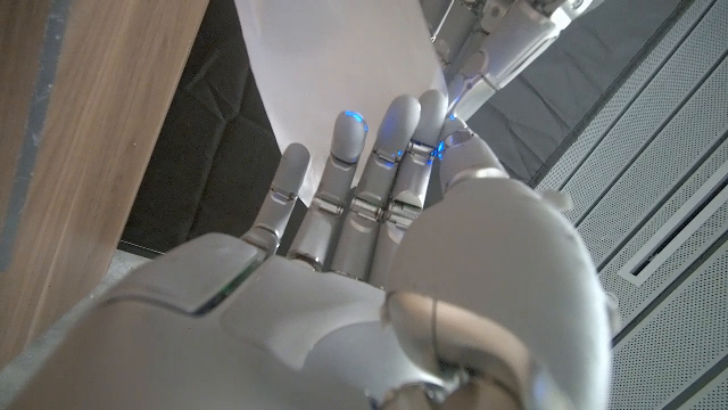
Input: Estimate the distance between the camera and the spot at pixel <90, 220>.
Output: It's about 16.3 in away.
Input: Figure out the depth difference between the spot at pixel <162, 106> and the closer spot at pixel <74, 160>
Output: Estimated 5.2 in.
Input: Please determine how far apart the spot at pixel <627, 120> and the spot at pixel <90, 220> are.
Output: Somewhere around 75.7 in.
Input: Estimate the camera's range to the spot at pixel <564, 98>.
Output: Around 25.1 in.
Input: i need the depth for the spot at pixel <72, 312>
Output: 19.3 in or so.
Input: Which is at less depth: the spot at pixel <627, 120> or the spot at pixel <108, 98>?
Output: The spot at pixel <108, 98>.
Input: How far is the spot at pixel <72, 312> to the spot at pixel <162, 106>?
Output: Just about 16.2 in.
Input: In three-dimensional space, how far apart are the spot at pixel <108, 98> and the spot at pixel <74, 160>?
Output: Straight line: 3.3 in.
